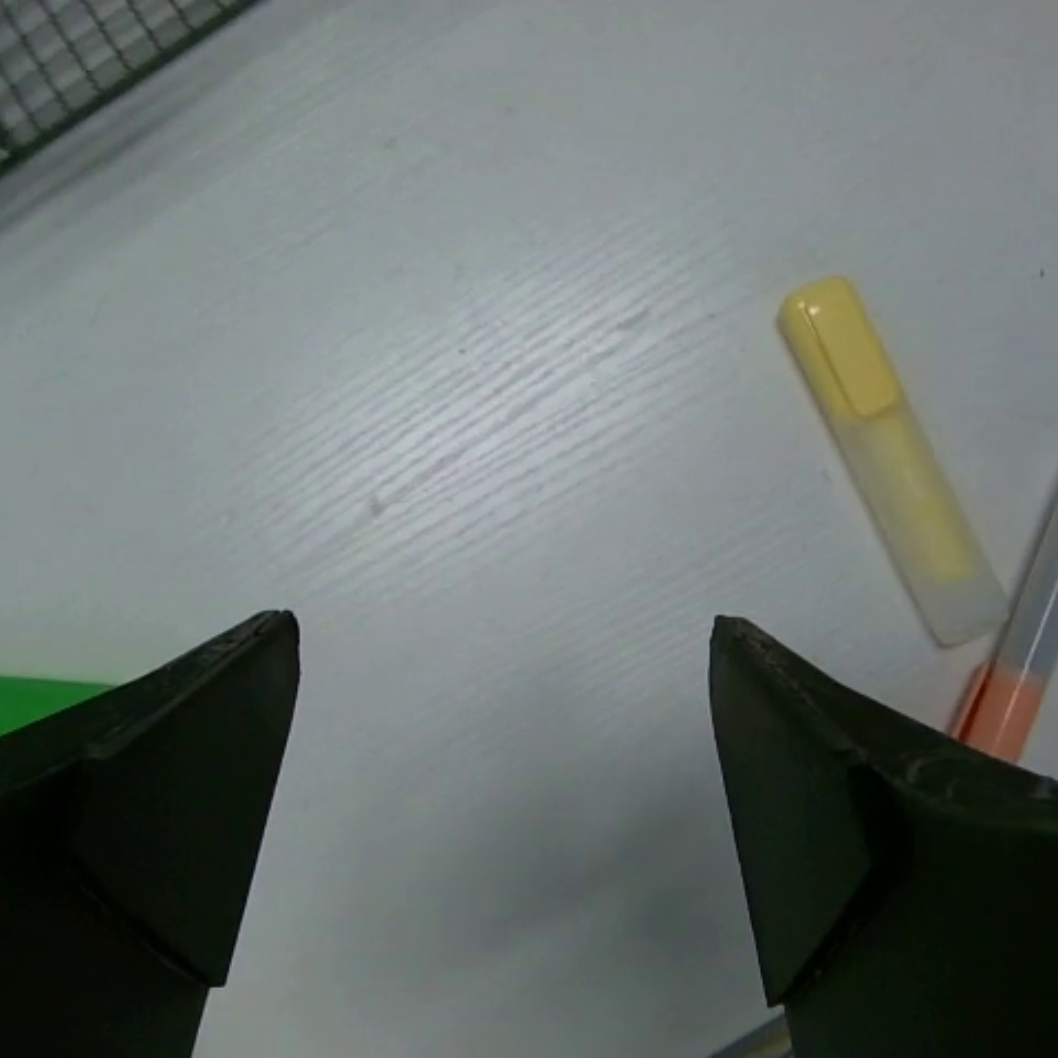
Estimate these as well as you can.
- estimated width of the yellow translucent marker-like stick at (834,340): 2.4 centimeters
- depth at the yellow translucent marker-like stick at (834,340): 26.0 centimeters
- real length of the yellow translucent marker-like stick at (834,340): 11.8 centimeters
